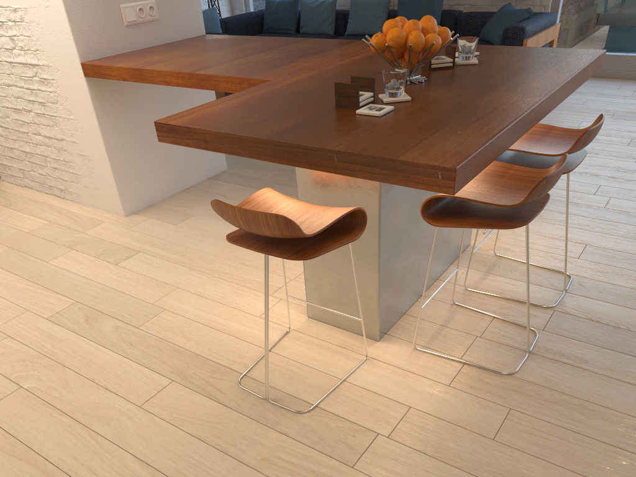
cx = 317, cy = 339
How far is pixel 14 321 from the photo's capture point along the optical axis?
103 inches

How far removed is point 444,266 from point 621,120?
3078 mm

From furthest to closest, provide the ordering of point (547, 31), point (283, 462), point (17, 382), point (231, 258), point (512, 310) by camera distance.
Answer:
1. point (547, 31)
2. point (231, 258)
3. point (512, 310)
4. point (17, 382)
5. point (283, 462)

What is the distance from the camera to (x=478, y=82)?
6.83ft

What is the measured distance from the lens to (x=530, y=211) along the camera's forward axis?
6.05ft

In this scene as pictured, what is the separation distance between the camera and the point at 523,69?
2208 mm

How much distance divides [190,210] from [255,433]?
6.99 ft

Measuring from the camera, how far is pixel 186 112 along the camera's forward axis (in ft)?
6.49

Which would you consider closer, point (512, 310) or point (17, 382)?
point (17, 382)

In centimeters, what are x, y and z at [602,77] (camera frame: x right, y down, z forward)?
(306, -281, 583)

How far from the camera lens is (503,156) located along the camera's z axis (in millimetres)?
2353

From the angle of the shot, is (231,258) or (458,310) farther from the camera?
(231,258)

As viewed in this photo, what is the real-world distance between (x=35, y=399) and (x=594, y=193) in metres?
3.34

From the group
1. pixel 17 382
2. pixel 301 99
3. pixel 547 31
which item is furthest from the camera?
pixel 547 31

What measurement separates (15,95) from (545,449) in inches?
149

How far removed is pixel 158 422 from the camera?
200 cm

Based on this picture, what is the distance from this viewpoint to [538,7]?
5787mm

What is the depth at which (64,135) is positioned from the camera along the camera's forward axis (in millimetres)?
3452

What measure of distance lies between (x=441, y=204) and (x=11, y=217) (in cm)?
307

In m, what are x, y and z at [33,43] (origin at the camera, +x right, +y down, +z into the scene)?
(-1.66, -1.72, 3.15)

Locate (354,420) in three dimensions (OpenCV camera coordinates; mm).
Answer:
(131, 291, 1953)

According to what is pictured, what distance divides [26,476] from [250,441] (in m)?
0.76
